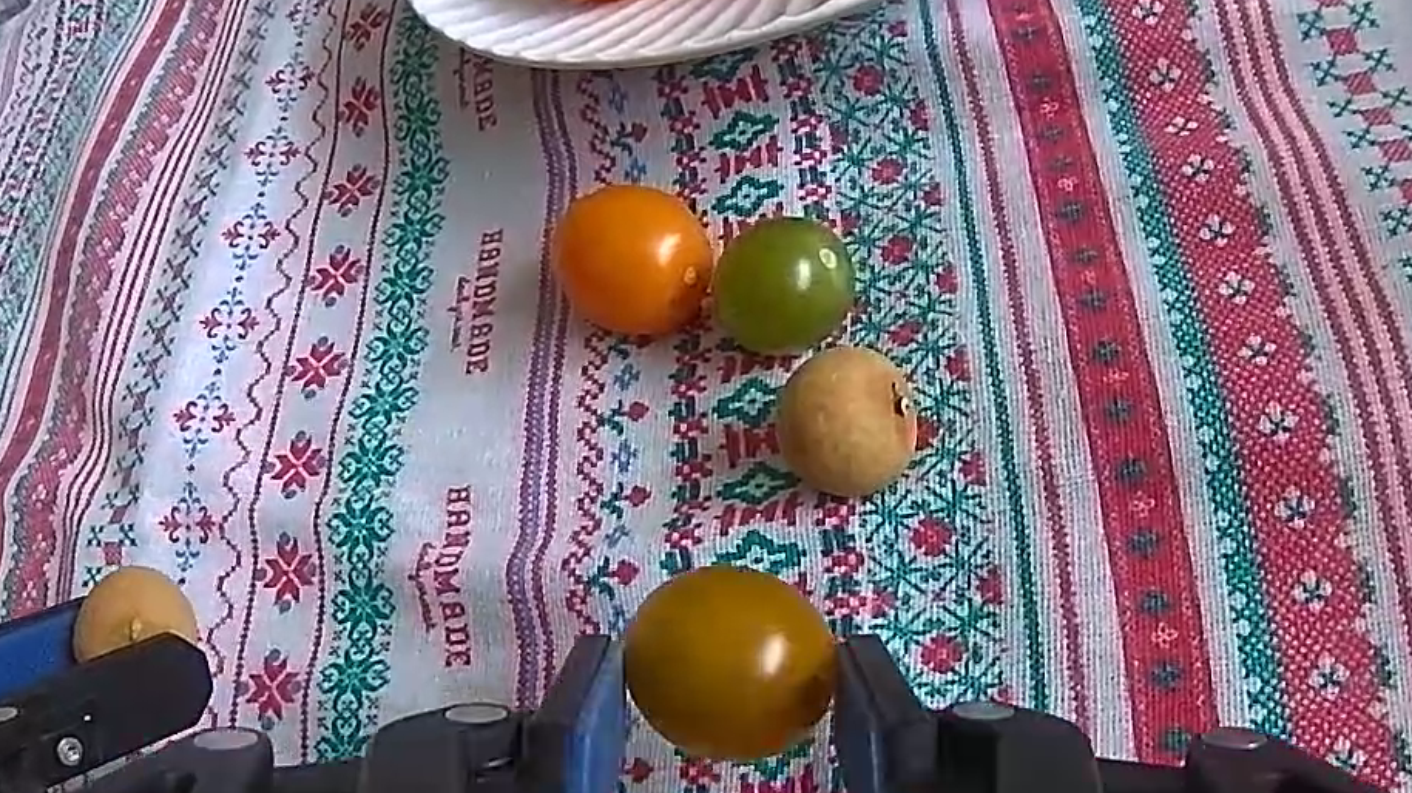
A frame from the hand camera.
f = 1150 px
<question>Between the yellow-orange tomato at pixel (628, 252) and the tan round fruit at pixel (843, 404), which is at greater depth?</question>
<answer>yellow-orange tomato</answer>
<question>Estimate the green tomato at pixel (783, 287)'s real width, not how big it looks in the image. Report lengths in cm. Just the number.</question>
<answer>2.7</answer>
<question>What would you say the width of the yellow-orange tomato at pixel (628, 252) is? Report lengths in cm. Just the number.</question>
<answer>3.4</answer>
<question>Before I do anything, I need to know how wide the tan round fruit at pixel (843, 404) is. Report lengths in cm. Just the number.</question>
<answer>2.4</answer>
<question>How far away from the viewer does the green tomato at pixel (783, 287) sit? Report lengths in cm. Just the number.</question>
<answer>21.4</answer>
